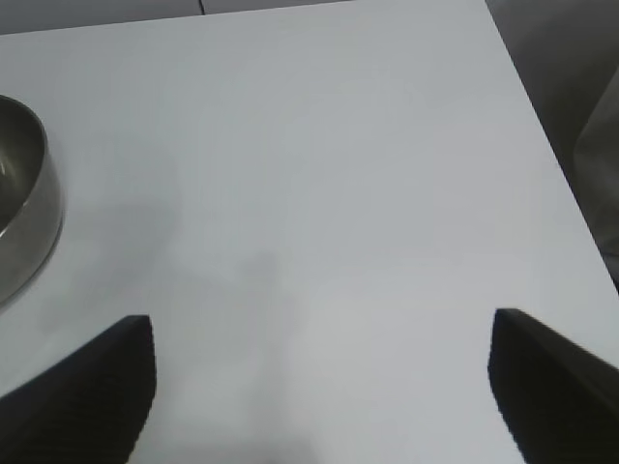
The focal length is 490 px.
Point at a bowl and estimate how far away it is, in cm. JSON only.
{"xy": [31, 198], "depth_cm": 33.7}
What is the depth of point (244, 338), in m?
0.338
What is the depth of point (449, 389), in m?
0.313
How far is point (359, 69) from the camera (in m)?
0.525
